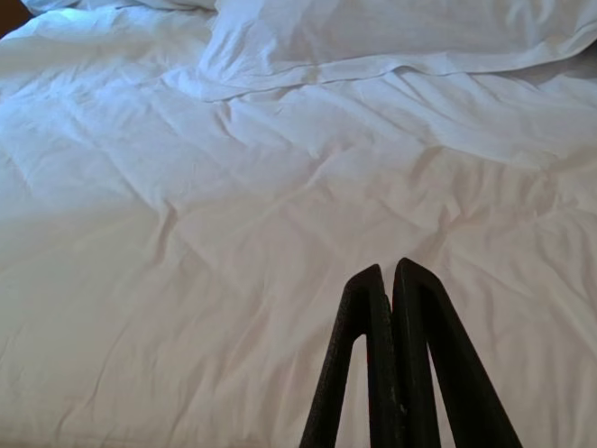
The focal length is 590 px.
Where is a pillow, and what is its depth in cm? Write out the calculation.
Pixel: (318, 29)
Edges: (212, 37), (596, 37)
Size in pixels = 596 - 212 = 384 px
Actual size: about 62.1 cm
Depth = focal length * actual size / size in pixels = 590 * 62.1 / 384 = 95.4 cm
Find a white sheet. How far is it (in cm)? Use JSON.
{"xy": [58, 268], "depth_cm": 62.1}
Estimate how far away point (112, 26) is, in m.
1.151
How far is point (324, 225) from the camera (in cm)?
66.5
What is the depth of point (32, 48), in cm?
107.3
